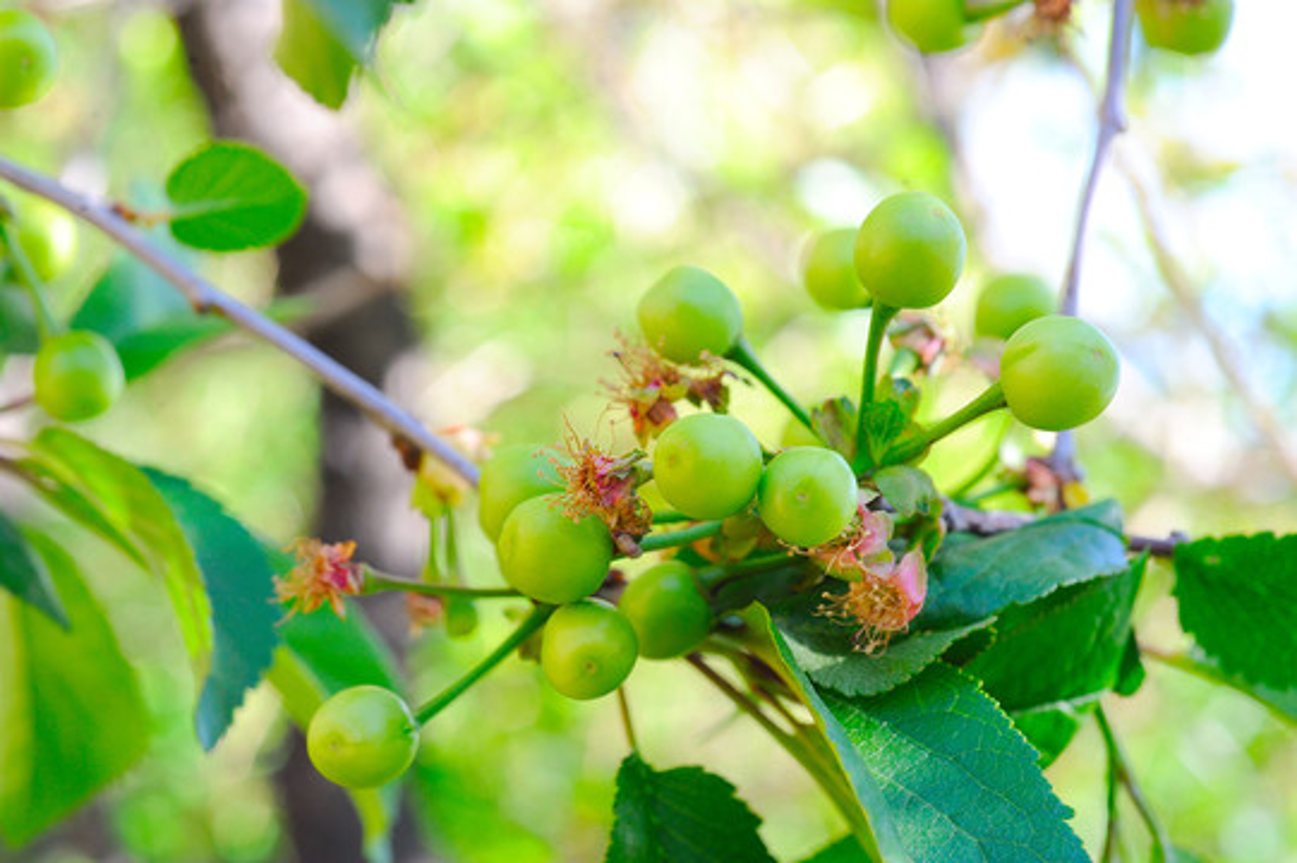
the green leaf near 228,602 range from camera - 17.6 centimetres
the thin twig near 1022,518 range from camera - 17.6 centimetres
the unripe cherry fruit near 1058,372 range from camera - 14.9 centimetres
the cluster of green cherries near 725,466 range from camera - 14.5 centimetres
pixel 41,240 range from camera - 21.9 centimetres
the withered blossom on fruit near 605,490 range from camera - 15.1 centimetres
